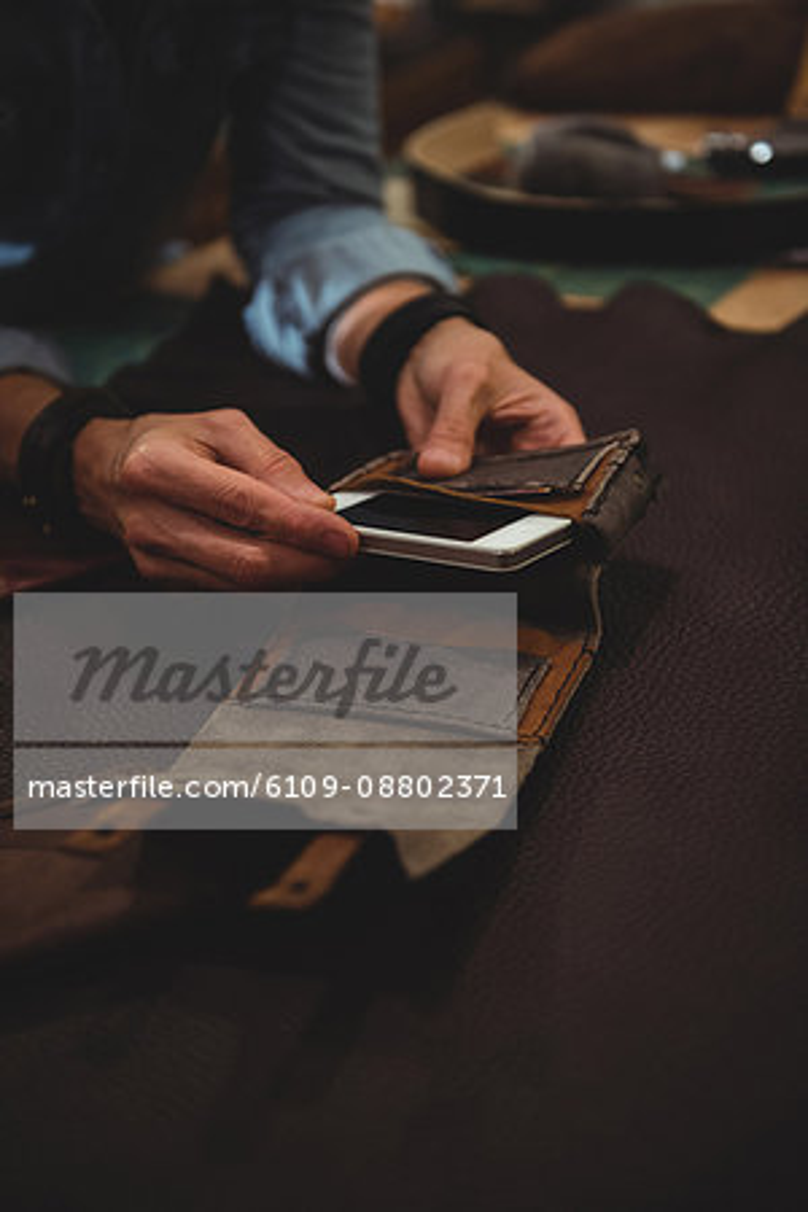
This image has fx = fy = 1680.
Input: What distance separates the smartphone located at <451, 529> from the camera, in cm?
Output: 69.0cm.
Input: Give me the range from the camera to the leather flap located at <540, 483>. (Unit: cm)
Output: 73.3cm.
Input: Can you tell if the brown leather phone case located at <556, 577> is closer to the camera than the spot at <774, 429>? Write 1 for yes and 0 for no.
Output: 1
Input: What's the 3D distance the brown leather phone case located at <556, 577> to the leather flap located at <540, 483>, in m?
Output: 0.047m.
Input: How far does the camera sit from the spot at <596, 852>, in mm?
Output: 643mm.
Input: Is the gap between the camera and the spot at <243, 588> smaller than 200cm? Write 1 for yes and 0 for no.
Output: 1
